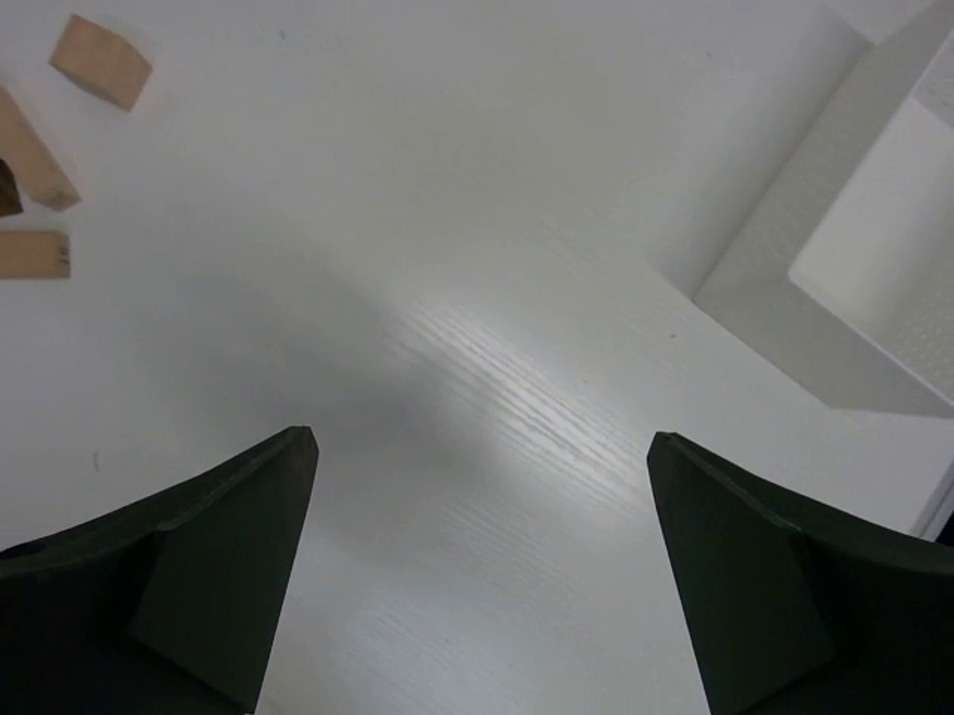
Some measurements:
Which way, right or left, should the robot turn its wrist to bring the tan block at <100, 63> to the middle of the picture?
Left.
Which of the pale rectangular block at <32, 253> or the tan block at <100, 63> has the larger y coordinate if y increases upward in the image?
The tan block.
